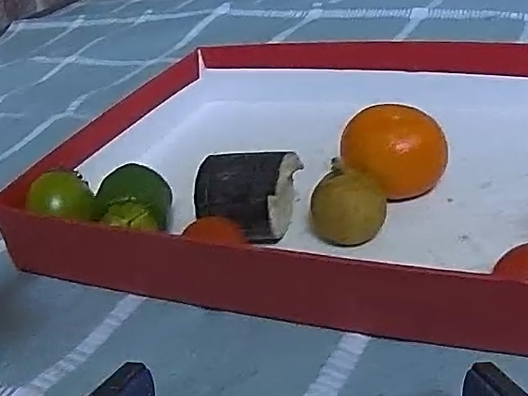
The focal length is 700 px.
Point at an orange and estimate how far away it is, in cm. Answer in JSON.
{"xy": [392, 142], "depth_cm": 27.3}
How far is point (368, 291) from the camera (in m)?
0.203
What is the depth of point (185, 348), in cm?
22.7
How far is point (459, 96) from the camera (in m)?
0.354
